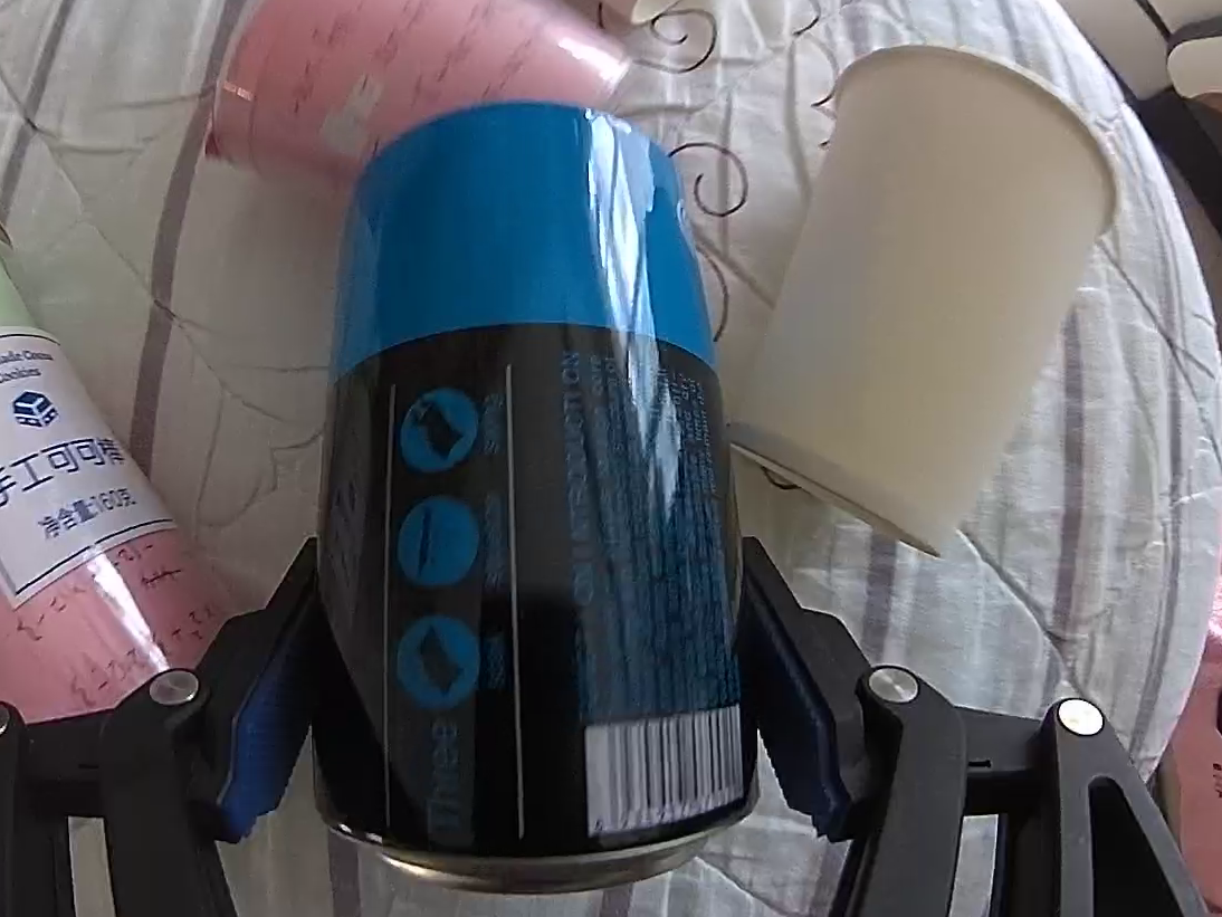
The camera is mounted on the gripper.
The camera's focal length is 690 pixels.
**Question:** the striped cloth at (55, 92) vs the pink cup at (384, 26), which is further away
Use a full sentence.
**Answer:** Comparing how far the striped cloth at (55, 92) and the pink cup at (384, 26) are from the camera, the farther is the striped cloth.

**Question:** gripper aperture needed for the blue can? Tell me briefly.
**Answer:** The breadth of the blue can is about 56 mm.

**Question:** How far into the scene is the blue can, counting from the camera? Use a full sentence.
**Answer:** The distance from the camera to the blue can comes out to 71 mm.

